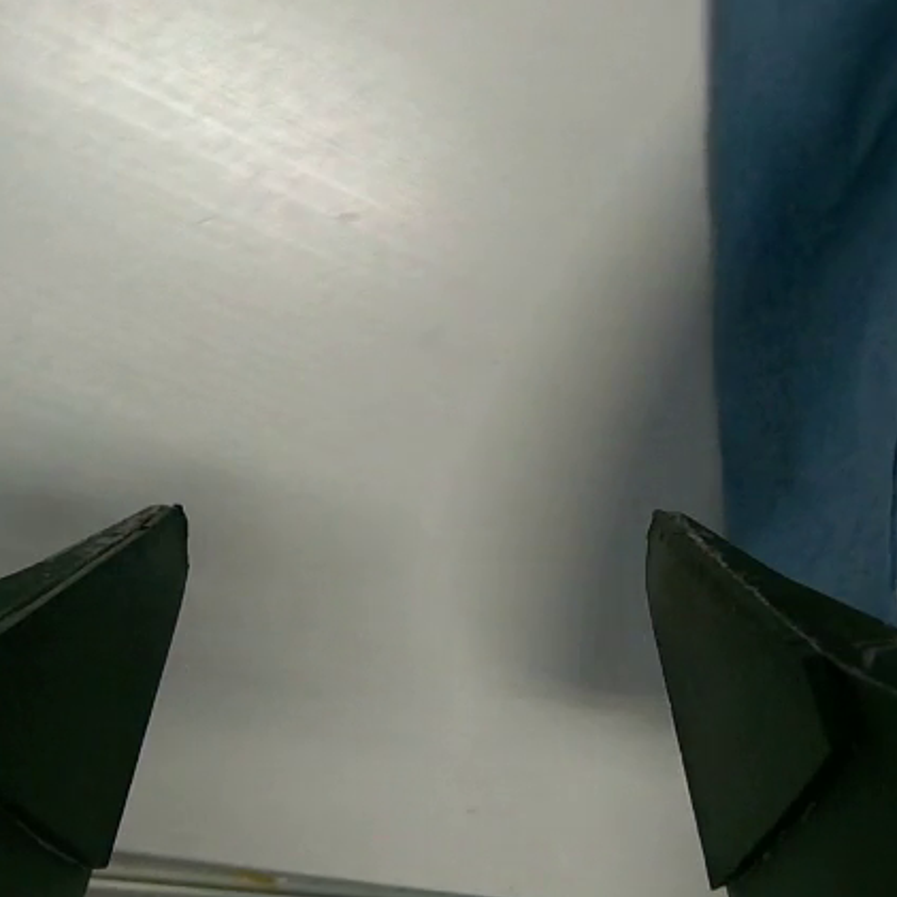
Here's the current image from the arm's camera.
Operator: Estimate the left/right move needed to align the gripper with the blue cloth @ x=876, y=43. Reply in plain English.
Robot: With respect to the gripper tips, the lateral displacement of the blue cloth @ x=876, y=43 is 7.0 in right.
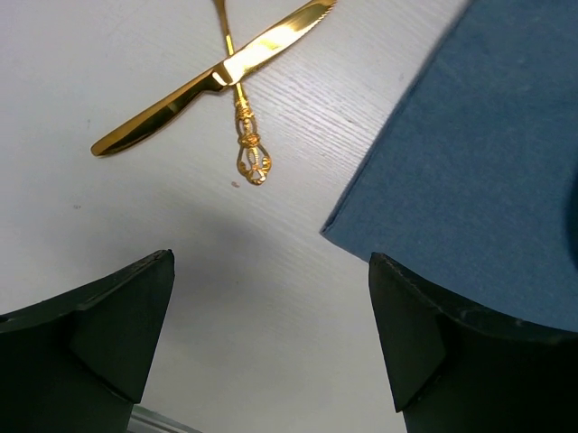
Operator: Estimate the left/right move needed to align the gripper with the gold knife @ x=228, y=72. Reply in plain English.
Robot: With respect to the gripper tips, the lateral displacement of the gold knife @ x=228, y=72 is 1.4 in left.
